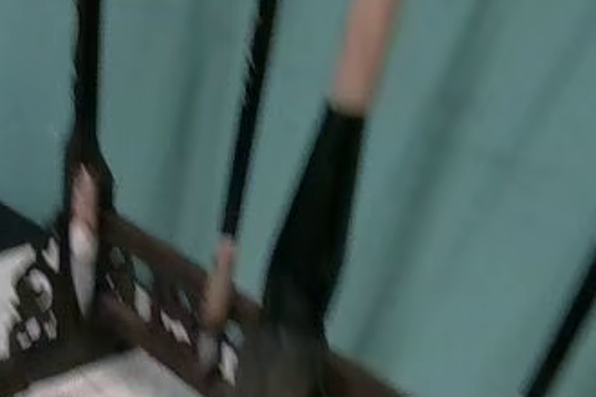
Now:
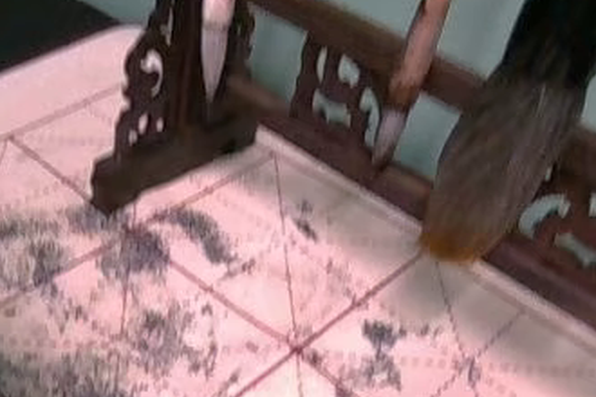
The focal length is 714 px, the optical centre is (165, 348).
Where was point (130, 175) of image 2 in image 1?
[22, 372]
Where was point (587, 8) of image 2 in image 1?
[304, 273]
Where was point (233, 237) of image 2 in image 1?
out of view
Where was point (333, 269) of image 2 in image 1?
out of view
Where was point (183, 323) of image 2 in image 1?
out of view
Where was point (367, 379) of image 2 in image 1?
out of view
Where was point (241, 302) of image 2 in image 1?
out of view
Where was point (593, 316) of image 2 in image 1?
out of view
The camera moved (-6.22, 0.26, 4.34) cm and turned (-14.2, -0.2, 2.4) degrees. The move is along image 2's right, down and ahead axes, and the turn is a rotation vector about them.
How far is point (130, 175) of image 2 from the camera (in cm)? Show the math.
Match in image 1: (22, 372)
Lens distortion: small
Without the rotation = (22, 372) rotated by (14.2, 0.2, -2.4) degrees = (19, 199)
Parallax in x = 19 − 130 = -111 px
Pixels from centre = 19 − 165 = -146 px
Depth = (focal length × move right − pixels from centre × move ahead) / parallax = (714 × (-6.22) − (-146) × 4.34) / (-111) = (-4441.08 − (-633.64)) / (-111) = -3807.44 / (-111) = 34.3 cm
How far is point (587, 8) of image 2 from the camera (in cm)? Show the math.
Match in image 1: (304, 273)
Lens distortion: too large to triangulate
Depth ≈ 17.7 cm
